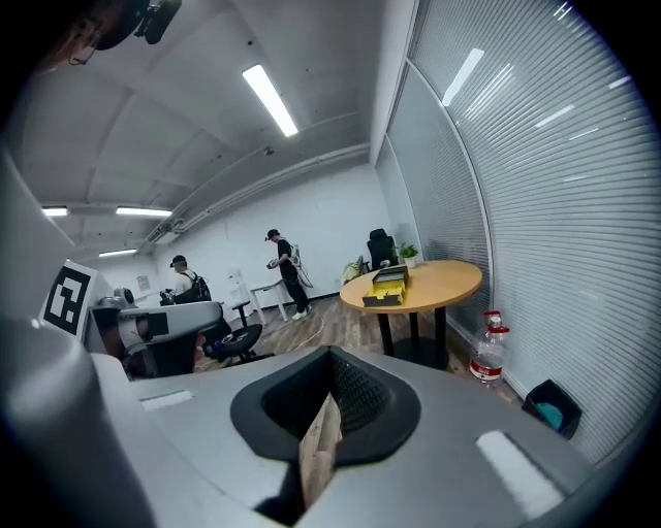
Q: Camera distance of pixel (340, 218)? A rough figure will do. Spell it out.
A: Ten feet.
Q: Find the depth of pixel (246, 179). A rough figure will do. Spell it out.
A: Ten feet.
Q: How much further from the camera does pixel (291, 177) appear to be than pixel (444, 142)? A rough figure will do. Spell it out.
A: Eight feet.
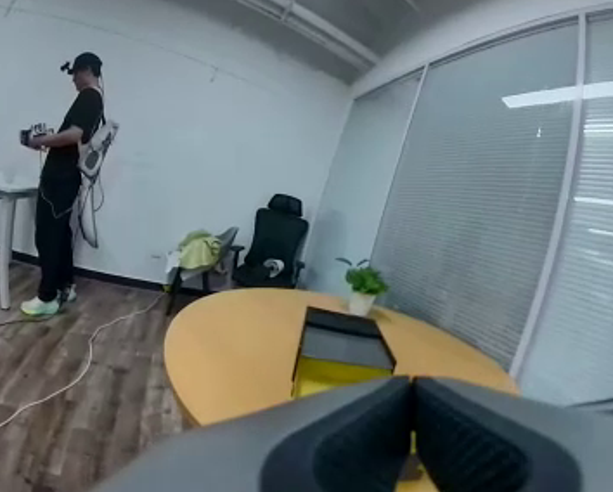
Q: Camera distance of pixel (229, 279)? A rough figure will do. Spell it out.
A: Nine feet.
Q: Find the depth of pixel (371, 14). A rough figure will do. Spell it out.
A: Seven feet.
